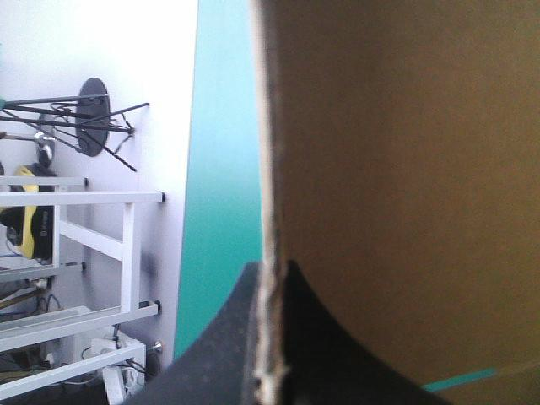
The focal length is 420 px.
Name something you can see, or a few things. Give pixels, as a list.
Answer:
- box (404, 168)

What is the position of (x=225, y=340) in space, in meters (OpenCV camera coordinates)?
(-0.008, 0.029, 0.078)

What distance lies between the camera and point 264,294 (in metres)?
0.097

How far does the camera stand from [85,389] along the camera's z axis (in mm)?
2469

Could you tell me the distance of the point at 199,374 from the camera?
0.067 meters

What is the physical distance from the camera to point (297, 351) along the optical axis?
0.241ft

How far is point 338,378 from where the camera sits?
0.211ft

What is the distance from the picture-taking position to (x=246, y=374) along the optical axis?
6.6cm

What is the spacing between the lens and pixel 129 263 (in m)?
2.679

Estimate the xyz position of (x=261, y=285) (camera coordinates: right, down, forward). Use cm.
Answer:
(-0.1, 2.5, 10.0)

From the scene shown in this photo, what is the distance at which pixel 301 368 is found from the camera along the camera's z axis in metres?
0.068
